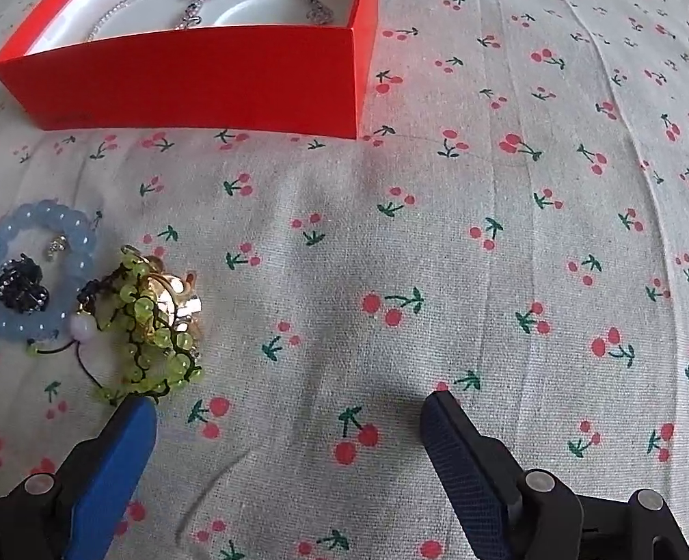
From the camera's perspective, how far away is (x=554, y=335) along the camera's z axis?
0.125 m

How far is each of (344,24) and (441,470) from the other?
157mm

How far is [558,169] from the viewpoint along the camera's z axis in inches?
5.96

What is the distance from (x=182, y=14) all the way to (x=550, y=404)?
0.216 m

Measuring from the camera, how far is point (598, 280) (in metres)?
0.133

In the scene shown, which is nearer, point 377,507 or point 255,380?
point 377,507

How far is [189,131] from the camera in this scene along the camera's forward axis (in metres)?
0.171

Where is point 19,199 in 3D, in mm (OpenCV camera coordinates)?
(-158, -41, 159)

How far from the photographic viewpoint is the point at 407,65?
18.2 centimetres

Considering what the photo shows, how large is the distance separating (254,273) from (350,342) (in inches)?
1.58

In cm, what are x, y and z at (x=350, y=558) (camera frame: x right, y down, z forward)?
(0.4, 7.6, 9.7)

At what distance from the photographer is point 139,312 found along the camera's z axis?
12.1 centimetres

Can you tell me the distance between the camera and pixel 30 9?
0.774ft

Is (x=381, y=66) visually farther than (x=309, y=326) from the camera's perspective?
Yes

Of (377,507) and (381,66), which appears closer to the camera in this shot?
(377,507)

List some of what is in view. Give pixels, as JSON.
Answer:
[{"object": "blue bead bracelet", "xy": [35, 278]}]

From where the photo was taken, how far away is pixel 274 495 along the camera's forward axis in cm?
10.8

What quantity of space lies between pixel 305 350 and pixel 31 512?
90 mm
